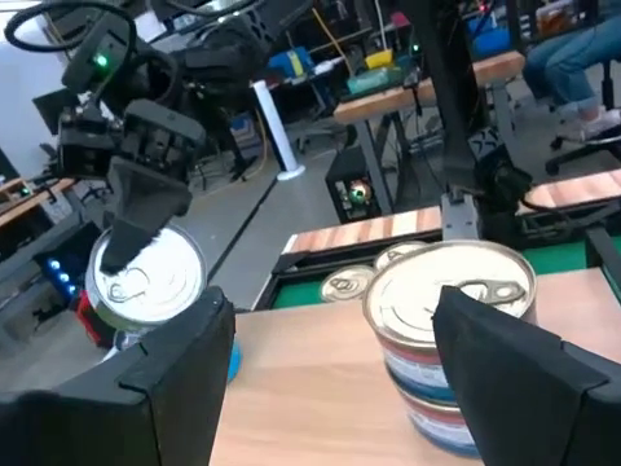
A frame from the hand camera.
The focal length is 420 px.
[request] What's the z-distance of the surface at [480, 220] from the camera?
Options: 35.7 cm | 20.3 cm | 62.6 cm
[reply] 62.6 cm
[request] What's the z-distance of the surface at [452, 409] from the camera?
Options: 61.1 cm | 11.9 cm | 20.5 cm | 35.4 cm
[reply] 20.5 cm
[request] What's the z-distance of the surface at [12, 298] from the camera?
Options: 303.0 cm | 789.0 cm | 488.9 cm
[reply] 303.0 cm
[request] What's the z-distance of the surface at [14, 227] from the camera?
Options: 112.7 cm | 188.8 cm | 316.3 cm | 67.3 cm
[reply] 316.3 cm
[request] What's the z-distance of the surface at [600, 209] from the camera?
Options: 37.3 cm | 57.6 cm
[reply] 57.6 cm
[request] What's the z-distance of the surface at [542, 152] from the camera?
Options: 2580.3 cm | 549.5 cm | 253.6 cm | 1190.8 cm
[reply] 253.6 cm
